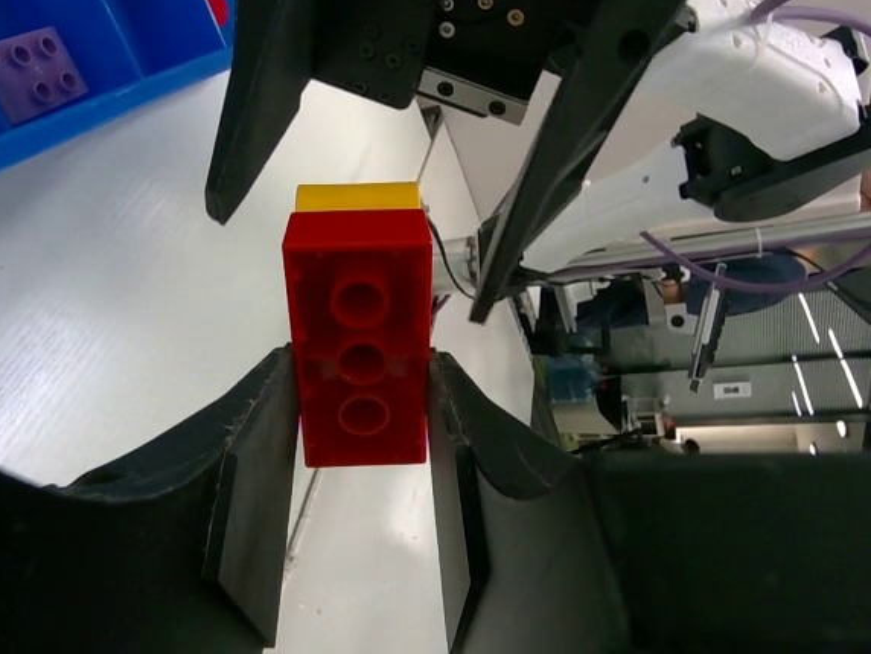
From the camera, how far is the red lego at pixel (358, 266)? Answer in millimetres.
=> approx. 130mm
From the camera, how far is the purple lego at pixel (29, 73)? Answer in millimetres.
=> approx. 267mm
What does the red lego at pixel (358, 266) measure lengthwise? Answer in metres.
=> approx. 0.065m
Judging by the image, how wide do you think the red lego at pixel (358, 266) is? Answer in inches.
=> approx. 1.2in
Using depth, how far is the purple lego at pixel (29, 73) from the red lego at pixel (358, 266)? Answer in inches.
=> approx. 8.9in
